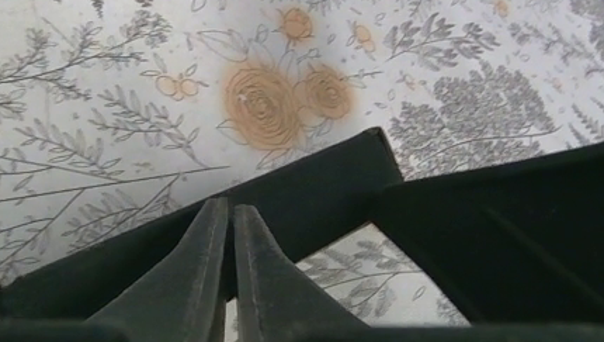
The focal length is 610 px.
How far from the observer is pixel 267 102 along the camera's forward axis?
0.915 ft

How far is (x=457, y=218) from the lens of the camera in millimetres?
165

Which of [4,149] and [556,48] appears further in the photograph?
[556,48]

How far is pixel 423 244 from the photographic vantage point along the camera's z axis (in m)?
0.171

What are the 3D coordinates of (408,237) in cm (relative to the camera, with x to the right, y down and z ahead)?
(2.9, 1.8, 17.4)

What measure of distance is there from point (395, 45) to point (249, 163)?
0.133 metres

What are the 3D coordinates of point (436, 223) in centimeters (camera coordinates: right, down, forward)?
(3.6, 1.4, 16.9)

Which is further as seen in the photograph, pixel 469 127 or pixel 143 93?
pixel 469 127

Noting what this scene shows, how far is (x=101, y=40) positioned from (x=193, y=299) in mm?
179

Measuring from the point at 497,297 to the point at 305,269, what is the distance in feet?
0.387

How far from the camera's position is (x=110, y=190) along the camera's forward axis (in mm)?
222

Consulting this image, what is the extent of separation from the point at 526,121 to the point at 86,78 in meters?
0.280

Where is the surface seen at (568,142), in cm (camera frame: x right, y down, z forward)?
(17.5, -1.9, 41.7)

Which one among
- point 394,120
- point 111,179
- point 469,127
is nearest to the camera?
point 111,179

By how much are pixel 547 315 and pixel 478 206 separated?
0.031 m

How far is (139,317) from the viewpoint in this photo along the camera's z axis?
3.18 inches

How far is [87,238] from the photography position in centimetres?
21.1

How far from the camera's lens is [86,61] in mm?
232

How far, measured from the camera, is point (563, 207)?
14.7 cm

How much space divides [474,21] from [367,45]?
10.6cm

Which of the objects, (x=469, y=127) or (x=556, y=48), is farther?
(x=556, y=48)

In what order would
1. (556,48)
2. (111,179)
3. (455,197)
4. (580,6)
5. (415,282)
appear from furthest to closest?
(580,6) > (556,48) > (415,282) > (111,179) > (455,197)

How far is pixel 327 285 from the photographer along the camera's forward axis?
26.6 centimetres
